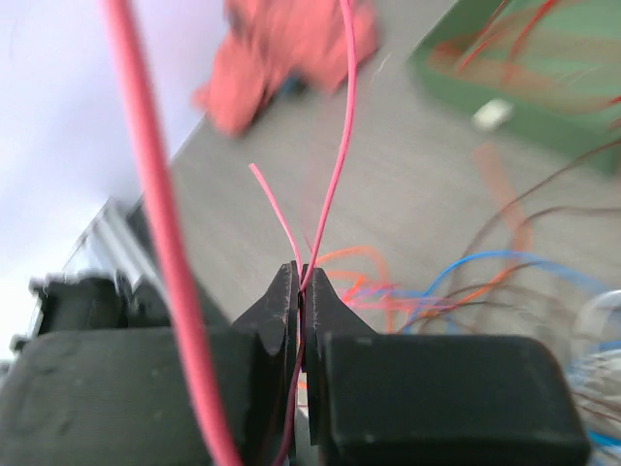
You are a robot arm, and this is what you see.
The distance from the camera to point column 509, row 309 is 26.7 centimeters.
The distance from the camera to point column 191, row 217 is 49.8 centimeters.
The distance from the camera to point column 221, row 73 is 50.1 centimeters.
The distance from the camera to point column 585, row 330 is 24.0 centimeters.
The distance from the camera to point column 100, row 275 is 37.4 centimeters.
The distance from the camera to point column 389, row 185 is 35.9 centimeters.
